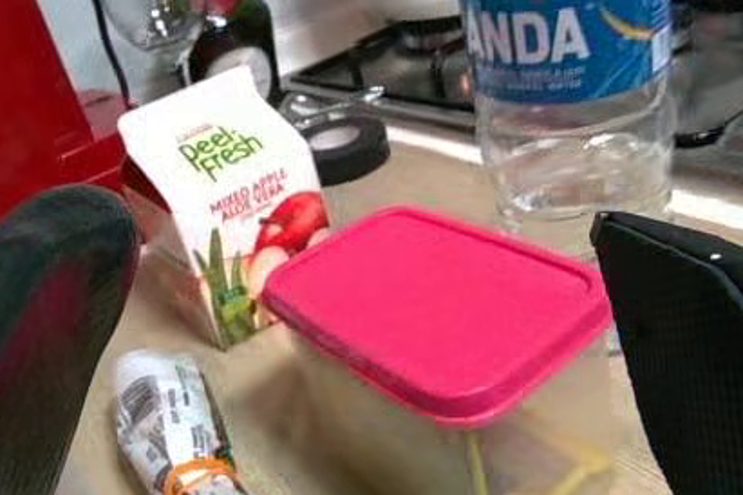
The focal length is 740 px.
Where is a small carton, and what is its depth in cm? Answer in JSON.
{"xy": [225, 199], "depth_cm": 30.2}
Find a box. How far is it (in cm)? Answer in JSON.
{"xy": [449, 340], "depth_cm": 18.1}
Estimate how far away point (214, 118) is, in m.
0.320
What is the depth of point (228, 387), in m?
0.293
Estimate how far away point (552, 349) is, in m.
0.171
